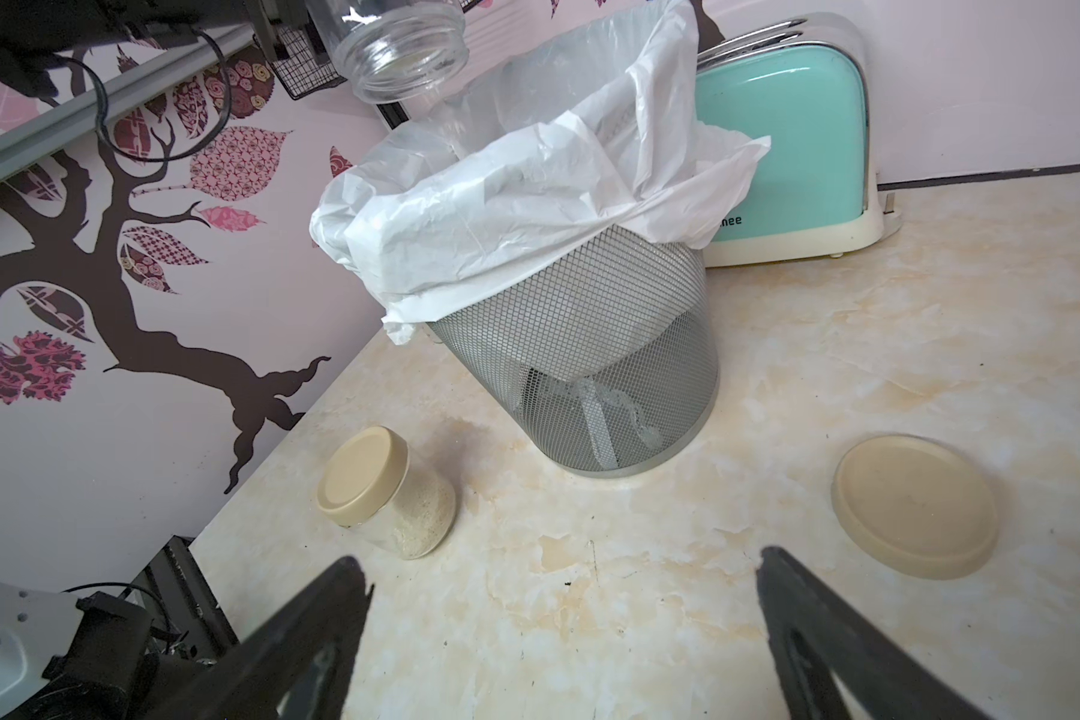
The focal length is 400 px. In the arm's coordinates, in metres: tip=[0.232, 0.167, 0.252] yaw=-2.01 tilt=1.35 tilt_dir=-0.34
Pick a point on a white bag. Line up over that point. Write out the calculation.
White bag: at (510, 214)
Spot straight below the gripper: below the image
Offset right in the image ≈ -0.014 m
Offset up in the image ≈ 0.135 m
Image right, in the arm's axes = (cos(yaw), sin(yaw)) = (cos(-2.01), sin(-2.01)) = (-0.425, -0.905)
Image up, in the arm's axes = (-sin(yaw), cos(yaw)) = (0.905, -0.425)
Move = offset right × image right + offset up × image up = -0.014 × (-0.425, -0.905) + 0.135 × (0.905, -0.425) = (0.128, -0.045) m
Target = tip + move = (0.232, 0.167) + (0.128, -0.045) = (0.360, 0.122) m
Length of the move = √(0.128² + (-0.045)²) = 0.136 m
Lined up already (within 0.02 m)? 0.136 ≥ 0.02, so no
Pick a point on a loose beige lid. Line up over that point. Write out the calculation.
Loose beige lid: at (912, 504)
Spot straight below the gripper: below the image
Offset right in the image ≈ 0.152 m
Offset up in the image ≈ 0.102 m
Image right, in the arm's axes = (cos(yaw), sin(yaw)) = (cos(-2.01), sin(-2.01)) = (-0.425, -0.905)
Image up, in the arm's axes = (-sin(yaw), cos(yaw)) = (0.905, -0.425)
Move = offset right × image right + offset up × image up = 0.152 × (-0.425, -0.905) + 0.102 × (0.905, -0.425) = (0.028, -0.181) m
Target = tip + move = (0.232, 0.167) + (0.028, -0.181) = (0.260, -0.014) m
Length of the move = √(0.028² + (-0.181)²) = 0.183 m
Lined up already (within 0.02 m)? 0.183 ≥ 0.02, so no
